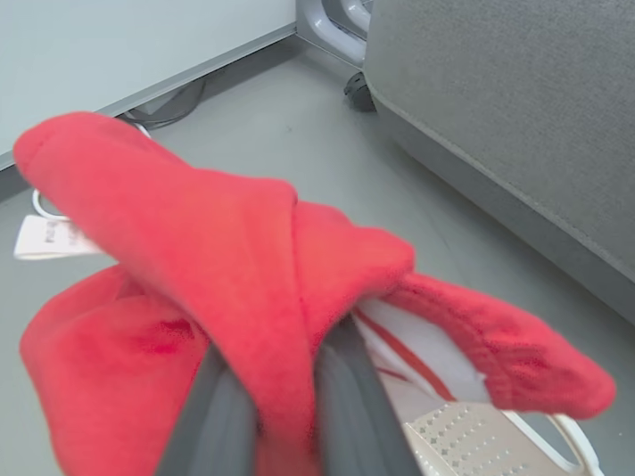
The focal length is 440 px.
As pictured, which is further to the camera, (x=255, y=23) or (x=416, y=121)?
(x=255, y=23)

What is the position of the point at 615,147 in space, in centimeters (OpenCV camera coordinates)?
(23.2, -7.1, 34.4)

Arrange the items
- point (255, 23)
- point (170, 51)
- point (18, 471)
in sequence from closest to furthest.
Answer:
point (18, 471) < point (170, 51) < point (255, 23)

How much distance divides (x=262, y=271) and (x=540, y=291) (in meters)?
0.521

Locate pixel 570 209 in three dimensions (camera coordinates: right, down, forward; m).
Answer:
(0.229, -0.026, 0.404)

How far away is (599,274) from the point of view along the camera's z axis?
1.386 ft

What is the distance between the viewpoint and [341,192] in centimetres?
61.1

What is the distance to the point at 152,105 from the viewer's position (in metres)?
0.681

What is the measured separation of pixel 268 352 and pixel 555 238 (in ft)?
1.460

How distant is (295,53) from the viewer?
2.643ft

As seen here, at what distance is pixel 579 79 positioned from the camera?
34.1cm

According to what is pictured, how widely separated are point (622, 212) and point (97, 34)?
23.20 inches

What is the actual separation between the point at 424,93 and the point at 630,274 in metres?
0.259

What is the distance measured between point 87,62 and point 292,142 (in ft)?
0.972

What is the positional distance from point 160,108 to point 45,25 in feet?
0.745

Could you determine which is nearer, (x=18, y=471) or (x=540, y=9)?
(x=540, y=9)

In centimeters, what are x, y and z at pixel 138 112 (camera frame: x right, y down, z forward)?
(-28.2, -19.9, 67.5)

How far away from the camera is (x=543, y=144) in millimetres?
391

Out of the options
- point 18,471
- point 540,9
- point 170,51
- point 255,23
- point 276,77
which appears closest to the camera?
point 540,9

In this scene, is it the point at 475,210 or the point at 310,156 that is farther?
the point at 310,156

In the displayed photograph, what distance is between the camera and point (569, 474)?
27.9cm

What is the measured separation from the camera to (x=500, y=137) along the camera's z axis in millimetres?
424

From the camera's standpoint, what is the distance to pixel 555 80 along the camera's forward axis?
356mm
